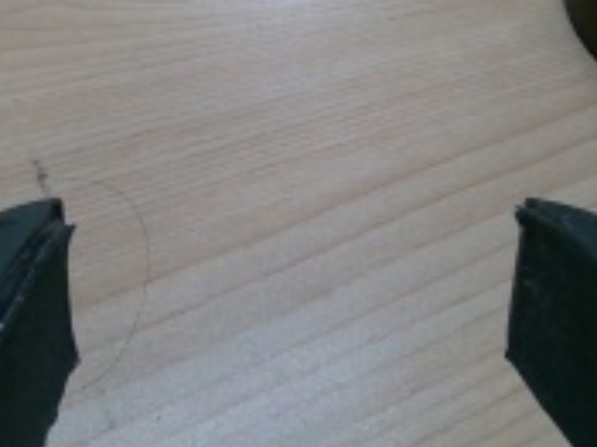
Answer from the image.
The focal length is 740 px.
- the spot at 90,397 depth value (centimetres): 16.6
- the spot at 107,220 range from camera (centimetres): 19.2
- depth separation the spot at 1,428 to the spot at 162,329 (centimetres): 10.6
